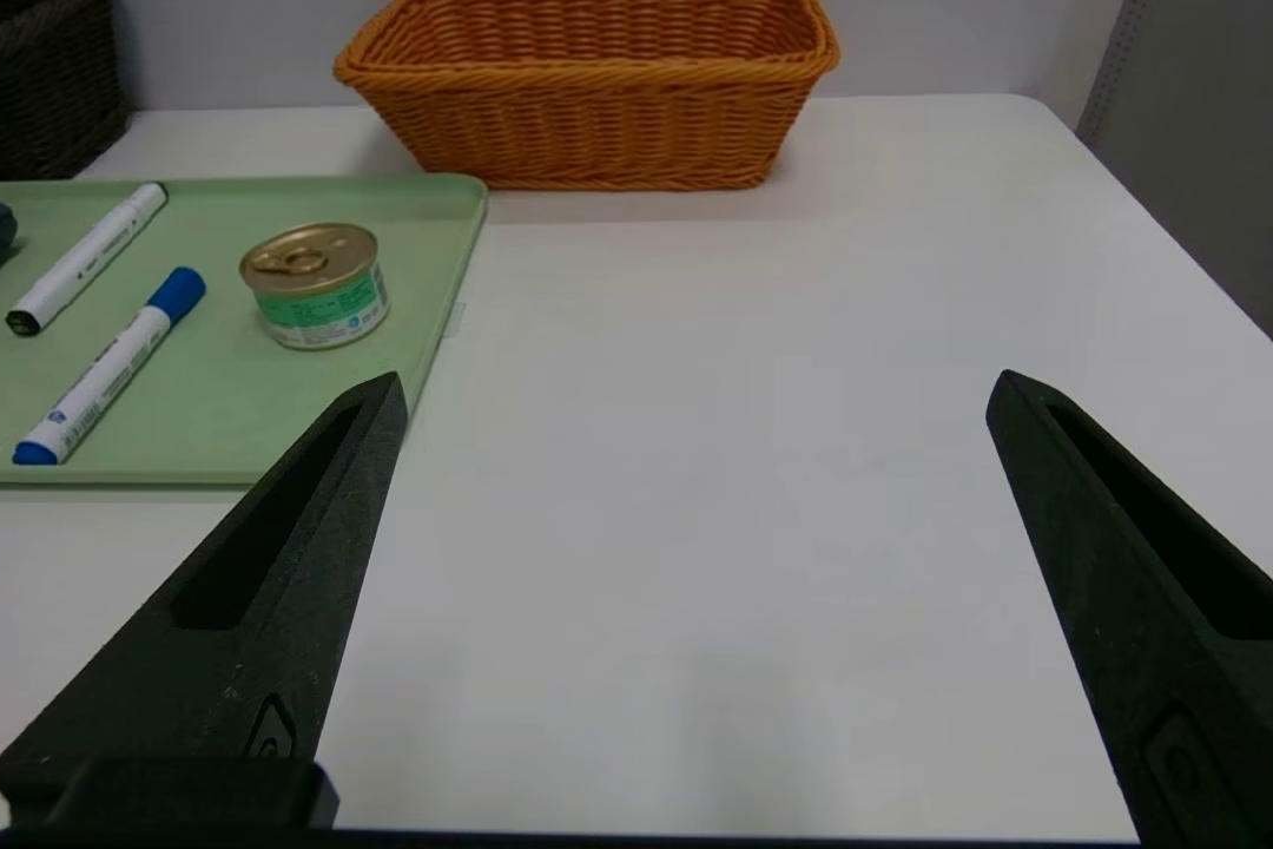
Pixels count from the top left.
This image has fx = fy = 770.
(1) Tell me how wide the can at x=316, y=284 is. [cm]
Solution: 5.8
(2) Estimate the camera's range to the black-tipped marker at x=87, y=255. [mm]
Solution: 428
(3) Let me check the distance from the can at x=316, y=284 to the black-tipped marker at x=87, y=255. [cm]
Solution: 18.0
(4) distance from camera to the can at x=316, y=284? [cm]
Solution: 35.3
